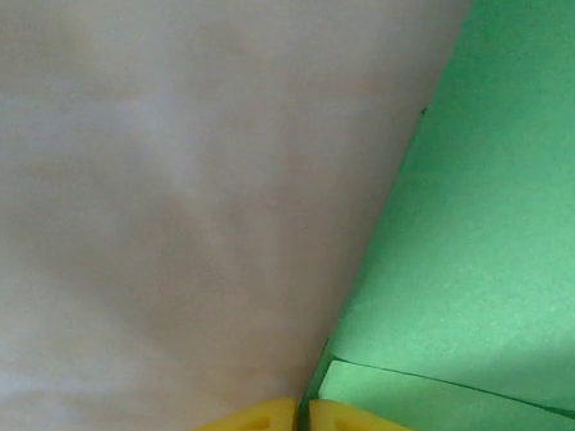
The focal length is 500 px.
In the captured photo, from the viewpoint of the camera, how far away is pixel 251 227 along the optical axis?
0.283 feet

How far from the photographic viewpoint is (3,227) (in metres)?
0.09

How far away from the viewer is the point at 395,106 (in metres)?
0.08

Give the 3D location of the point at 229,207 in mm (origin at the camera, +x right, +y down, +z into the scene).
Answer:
(-10, -1, 85)

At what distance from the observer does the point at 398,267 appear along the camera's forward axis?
0.08 m

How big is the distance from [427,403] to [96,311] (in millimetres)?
62

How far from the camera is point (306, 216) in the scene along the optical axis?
0.09 m

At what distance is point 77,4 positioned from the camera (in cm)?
7.8

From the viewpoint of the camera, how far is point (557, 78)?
7.5 cm

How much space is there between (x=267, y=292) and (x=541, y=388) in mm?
52

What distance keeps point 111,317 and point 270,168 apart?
3.9cm

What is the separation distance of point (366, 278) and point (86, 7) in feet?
0.20

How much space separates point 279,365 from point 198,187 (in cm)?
3.6

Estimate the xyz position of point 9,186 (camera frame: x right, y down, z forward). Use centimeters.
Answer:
(-4.6, -0.5, 8.5)

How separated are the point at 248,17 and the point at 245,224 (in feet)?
0.11

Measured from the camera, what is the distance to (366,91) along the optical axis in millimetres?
81

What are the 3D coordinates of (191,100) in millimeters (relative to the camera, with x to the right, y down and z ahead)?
(-15, -18, 81)

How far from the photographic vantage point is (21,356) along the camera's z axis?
92mm
